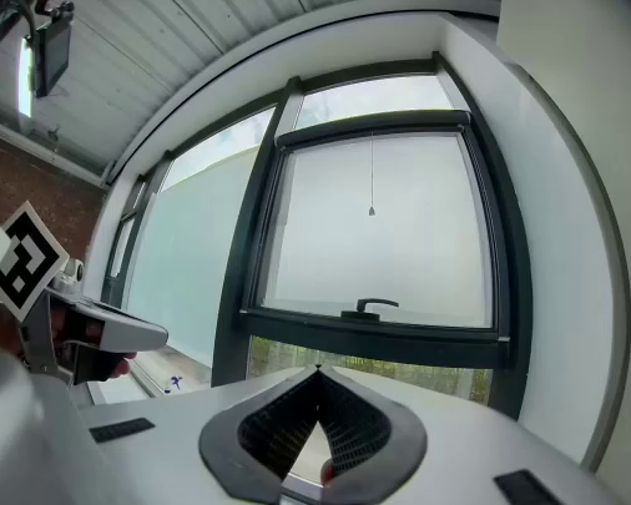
The point at x=307, y=341 is how far from the camera?
a: 53.6 cm b: 27.3 cm
Answer:
a: 53.6 cm
The point at x=463, y=334 is how far from the camera?
a: 106.1 cm b: 38.2 cm c: 63.7 cm d: 22.9 cm
Answer:
b: 38.2 cm
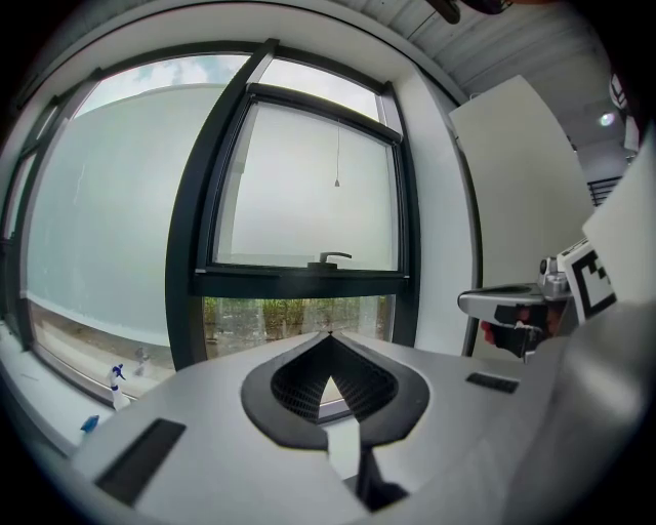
The point at x=384, y=166 is how far from the camera?
a: 39.3 cm b: 55.9 cm c: 79.4 cm
Answer:
c: 79.4 cm
The small bead at x=337, y=185 is how far from the camera?
a: 8.2 cm b: 16.5 cm c: 33.1 cm d: 66.3 cm
Answer:
d: 66.3 cm
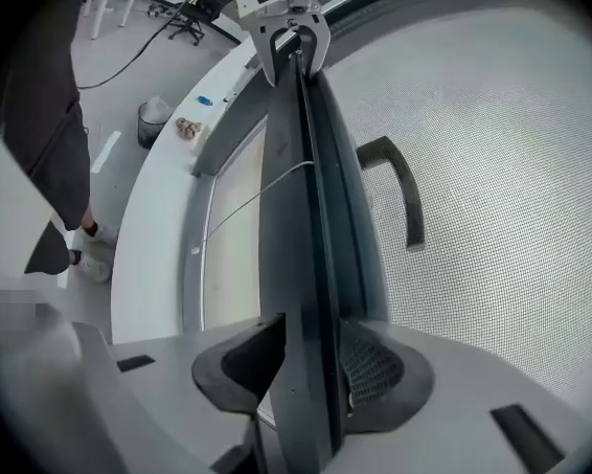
The point at x=213, y=219 is how far from the camera?
a: 65.3 cm b: 122.4 cm
Answer:
a: 65.3 cm
The point at x=217, y=235 is how far from the camera?
a: 60.5 cm b: 36.0 cm
Answer:
a: 60.5 cm
